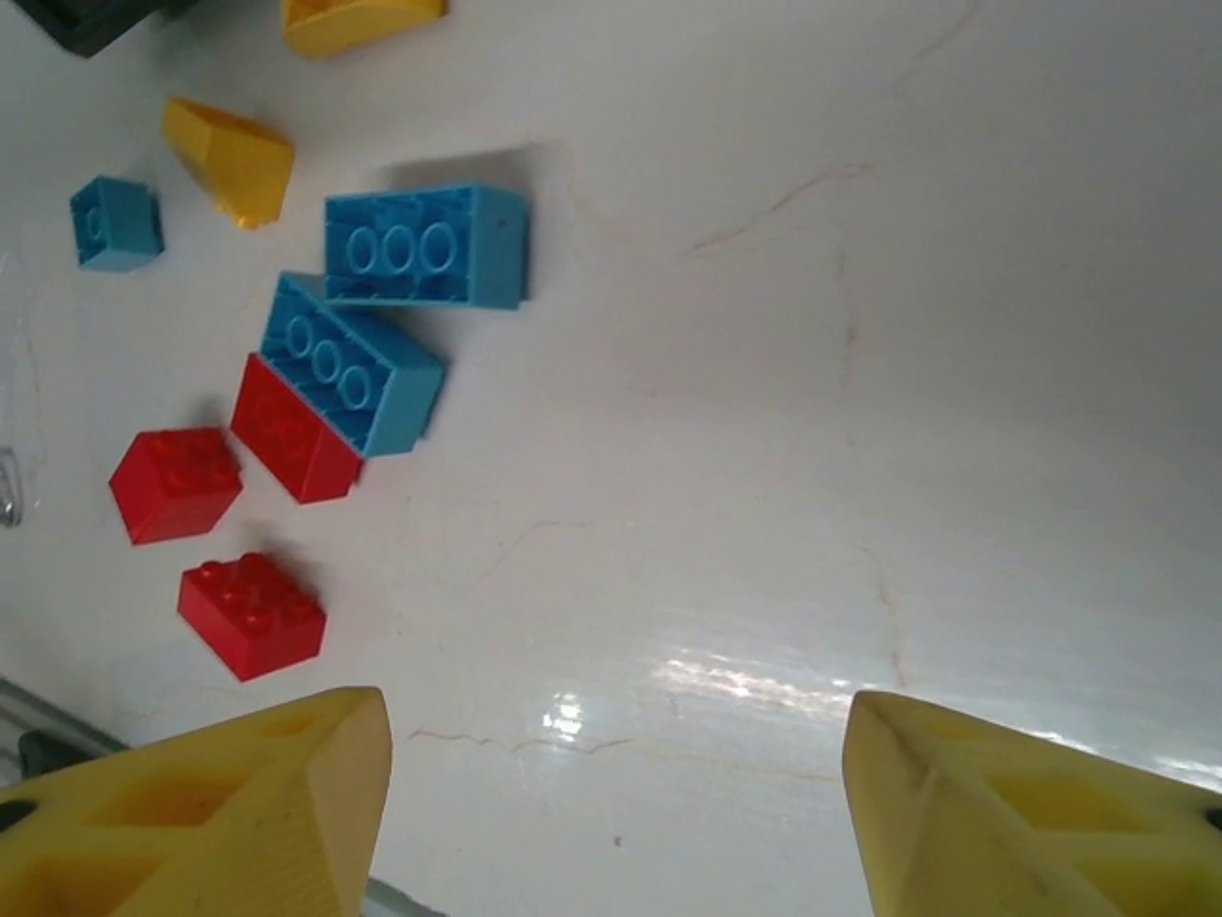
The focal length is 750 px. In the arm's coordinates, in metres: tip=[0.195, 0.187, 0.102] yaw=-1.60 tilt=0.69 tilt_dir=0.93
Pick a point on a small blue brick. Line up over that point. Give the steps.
Small blue brick: pixel (117, 214)
Spot straight below the gripper: (844, 578)
Gap right in the image ≈ -0.301 m
Gap up in the image ≈ 0.115 m
Image right, in the arm's axes = (cos(yaw), sin(yaw)) = (cos(-1.60), sin(-1.60)) = (-0.029, -1.000)
Image up, in the arm's axes = (-sin(yaw), cos(yaw)) = (1.000, -0.029)
Move = gap right · image right + gap up · image up = -0.301 · (-0.029, -1.000) + 0.115 · (1.000, -0.029) = (0.124, 0.298) m
New position = tip + move = (0.195, 0.187) + (0.124, 0.298) = (0.319, 0.485) m
Distance to move = √(0.124² + 0.298²) = 0.323 m
Already lined up (within 0.02 m)? 0.323 ≥ 0.02, so no
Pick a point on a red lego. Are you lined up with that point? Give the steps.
Red lego: pixel (176, 482)
Spot straight below the gripper: (844, 578)
Gap right in the image ≈ -0.249 m
Gap up in the image ≈ 0.007 m
Image right, in the arm's axes = (cos(yaw), sin(yaw)) = (cos(-1.60), sin(-1.60)) = (-0.029, -1.000)
Image up, in the arm's axes = (-sin(yaw), cos(yaw)) = (1.000, -0.029)
Move = gap right · image right + gap up · image up = -0.249 · (-0.029, -1.000) + 0.007 · (1.000, -0.029) = (0.014, 0.249) m
New position = tip + move = (0.195, 0.187) + (0.014, 0.249) = (0.209, 0.436) m
Distance to move = √(0.014² + 0.249²) = 0.249 m
Lined up (within 0.02 m)? 0.249 ≥ 0.02, so no
